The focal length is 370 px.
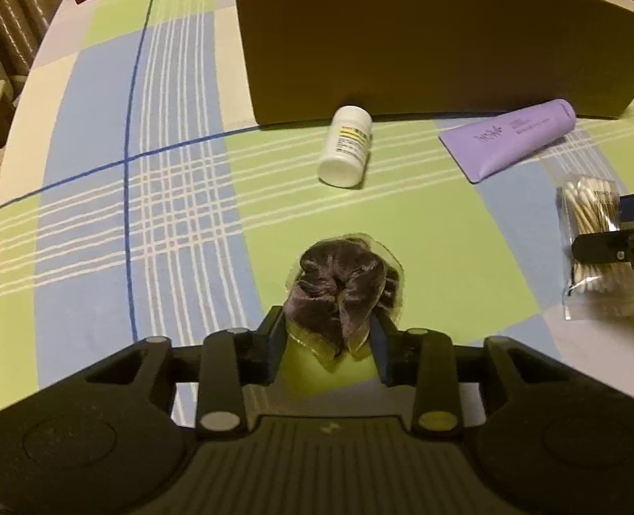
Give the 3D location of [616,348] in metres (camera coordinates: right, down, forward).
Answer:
(0.188, 0.063, 0.174)

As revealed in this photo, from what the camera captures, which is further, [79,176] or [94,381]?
[79,176]

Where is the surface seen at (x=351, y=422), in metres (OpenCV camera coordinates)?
(0.006, 0.031, 0.064)

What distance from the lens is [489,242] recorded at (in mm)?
206

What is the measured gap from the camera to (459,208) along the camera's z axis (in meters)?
0.215

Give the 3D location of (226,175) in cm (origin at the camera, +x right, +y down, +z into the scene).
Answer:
(-5.7, -5.1, 22.3)

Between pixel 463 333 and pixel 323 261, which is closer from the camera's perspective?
pixel 323 261

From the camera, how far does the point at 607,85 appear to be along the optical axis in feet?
0.689

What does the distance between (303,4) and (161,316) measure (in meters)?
0.177

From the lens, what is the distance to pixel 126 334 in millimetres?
182

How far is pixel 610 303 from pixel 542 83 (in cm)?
16.3

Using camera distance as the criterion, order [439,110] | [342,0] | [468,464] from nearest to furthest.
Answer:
1. [468,464]
2. [342,0]
3. [439,110]

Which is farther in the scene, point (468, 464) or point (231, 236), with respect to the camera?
point (231, 236)

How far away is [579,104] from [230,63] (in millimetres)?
294

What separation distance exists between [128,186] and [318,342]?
6.54 inches

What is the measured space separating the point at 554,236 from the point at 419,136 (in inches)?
4.52

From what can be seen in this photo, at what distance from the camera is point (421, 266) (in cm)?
20.0

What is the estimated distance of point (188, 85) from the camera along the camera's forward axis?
0.830ft

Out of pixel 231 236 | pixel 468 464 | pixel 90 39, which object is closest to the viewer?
pixel 468 464

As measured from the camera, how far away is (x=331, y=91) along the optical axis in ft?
0.694

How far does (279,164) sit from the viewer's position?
226 millimetres

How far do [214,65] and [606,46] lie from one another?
0.306 m

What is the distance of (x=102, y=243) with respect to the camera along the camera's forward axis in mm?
203
